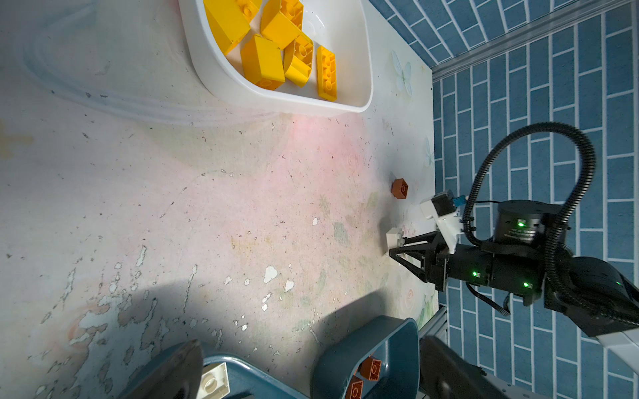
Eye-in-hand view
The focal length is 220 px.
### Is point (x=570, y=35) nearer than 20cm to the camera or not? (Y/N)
N

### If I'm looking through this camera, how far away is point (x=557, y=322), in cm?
It's 58.3cm away.

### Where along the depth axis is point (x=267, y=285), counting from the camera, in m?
0.280m.

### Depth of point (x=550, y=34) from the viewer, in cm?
About 56.0cm.

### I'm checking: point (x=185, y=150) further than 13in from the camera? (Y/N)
N

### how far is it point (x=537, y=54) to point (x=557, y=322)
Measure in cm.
Straight line: 64.9cm.

